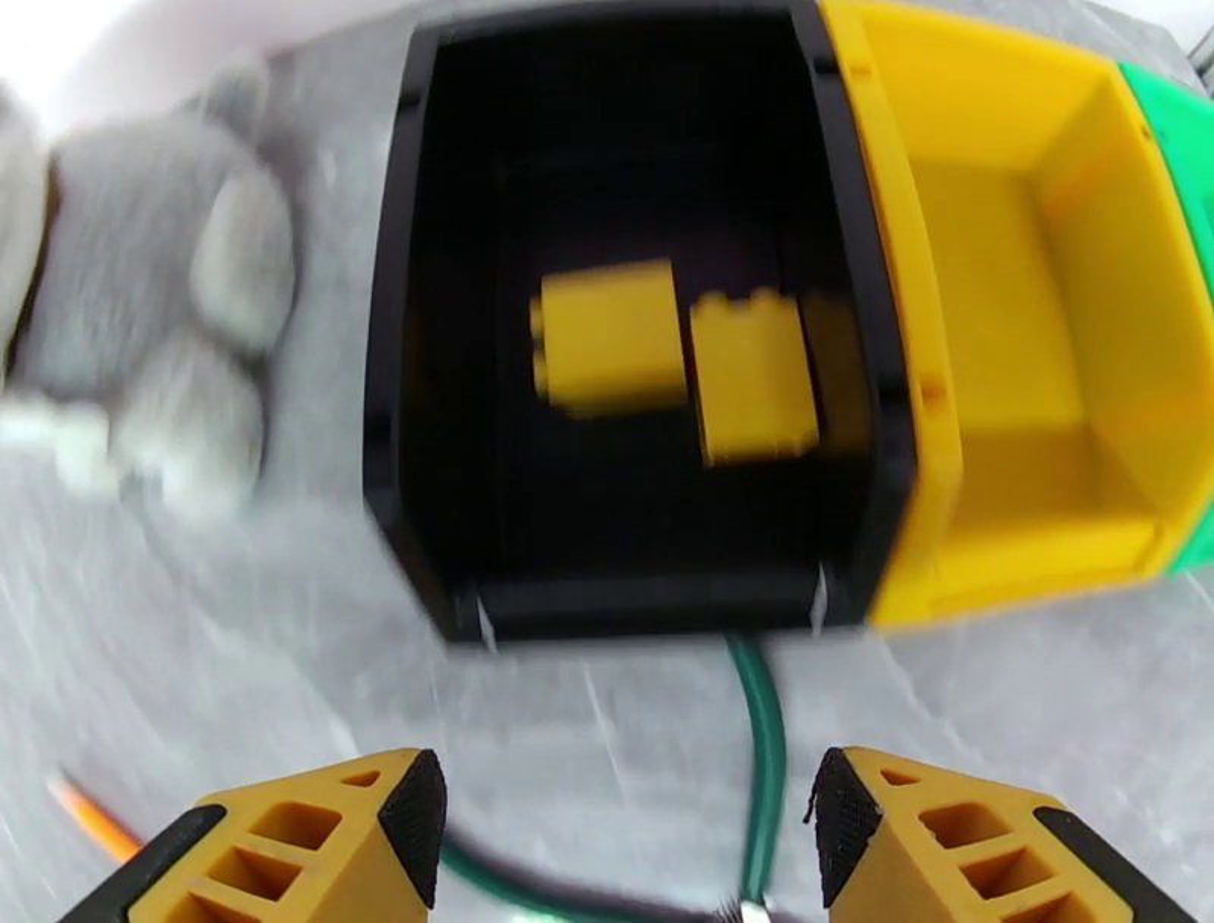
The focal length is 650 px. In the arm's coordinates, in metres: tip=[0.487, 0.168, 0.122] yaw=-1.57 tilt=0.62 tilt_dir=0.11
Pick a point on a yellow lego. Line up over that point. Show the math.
Yellow lego: pixel (604, 325)
Where the gripper would land: (657, 665)
Offset right in the image ≈ -0.013 m
Offset up in the image ≈ 0.097 m
Image right, in the arm's axes = (cos(yaw), sin(yaw)) = (cos(-1.57), sin(-1.57)) = (0.001, -1.000)
Image up, in the arm's axes = (-sin(yaw), cos(yaw)) = (1.000, 0.001)
Move = offset right · image right + offset up · image up = -0.013 · (0.001, -1.000) + 0.097 · (1.000, 0.001) = (0.097, 0.013) m
Goal = tip + move = (0.487, 0.168) + (0.097, 0.013) = (0.584, 0.181) m
Distance to move = √(0.097² + 0.013²) = 0.098 m
Lined up to begin with (within 0.02 m)? 0.098 ≥ 0.02, so no
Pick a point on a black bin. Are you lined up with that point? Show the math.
Black bin: pixel (578, 135)
Where the gripper would land: (657, 665)
Offset right in the image ≈ -0.023 m
Offset up in the image ≈ 0.174 m
Image right, in the arm's axes = (cos(yaw), sin(yaw)) = (cos(-1.57), sin(-1.57)) = (0.001, -1.000)
Image up, in the arm's axes = (-sin(yaw), cos(yaw)) = (1.000, 0.001)
Move = offset right · image right + offset up · image up = -0.023 · (0.001, -1.000) + 0.174 · (1.000, 0.001) = (0.174, 0.023) m
Goal = tip + move = (0.487, 0.168) + (0.174, 0.023) = (0.661, 0.191) m
Distance to move = √(0.174² + 0.023²) = 0.176 m
Lined up (within 0.02 m)? 0.176 ≥ 0.02, so no
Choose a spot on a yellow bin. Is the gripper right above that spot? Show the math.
Yellow bin: pixel (1055, 315)
Where the gripper would land: (657, 665)
Offset right in the image ≈ 0.157 m
Offset up in the image ≈ 0.120 m
Image right, in the arm's axes = (cos(yaw), sin(yaw)) = (cos(-1.57), sin(-1.57)) = (0.001, -1.000)
Image up, in the arm's axes = (-sin(yaw), cos(yaw)) = (1.000, 0.001)
Move = offset right · image right + offset up · image up = 0.157 · (0.001, -1.000) + 0.120 · (1.000, 0.001) = (0.120, -0.157) m
Goal = tip + move = (0.487, 0.168) + (0.120, -0.157) = (0.607, 0.011) m
Distance to move = √(0.120² + (-0.157)²) = 0.198 m
Lined up (within 0.02 m)? 0.198 ≥ 0.02, so no
